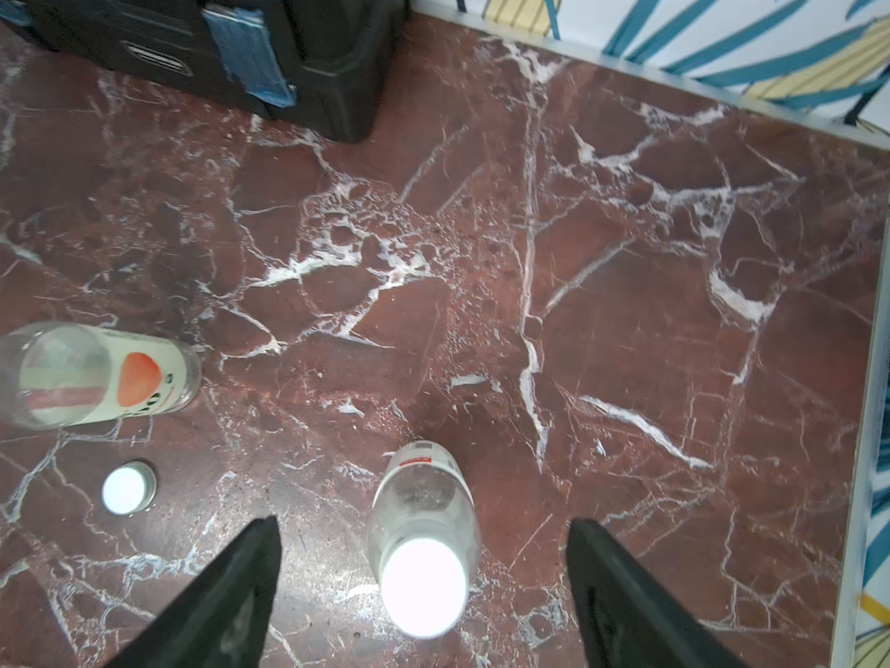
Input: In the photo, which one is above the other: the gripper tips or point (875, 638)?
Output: The gripper tips
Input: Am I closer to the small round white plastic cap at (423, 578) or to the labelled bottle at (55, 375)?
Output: small round white plastic cap
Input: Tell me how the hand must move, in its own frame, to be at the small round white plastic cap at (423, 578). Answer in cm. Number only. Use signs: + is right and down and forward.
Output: 0.1, 8.0, 4.0
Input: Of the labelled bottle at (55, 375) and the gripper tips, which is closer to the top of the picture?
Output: The labelled bottle at (55, 375)
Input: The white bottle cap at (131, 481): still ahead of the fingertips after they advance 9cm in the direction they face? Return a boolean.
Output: True
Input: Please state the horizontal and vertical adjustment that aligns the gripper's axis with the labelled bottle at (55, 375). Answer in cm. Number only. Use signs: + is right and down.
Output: -21.9, 4.1
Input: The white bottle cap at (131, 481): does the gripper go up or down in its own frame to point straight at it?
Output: down
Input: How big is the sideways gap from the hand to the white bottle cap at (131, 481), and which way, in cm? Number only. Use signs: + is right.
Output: -25.9
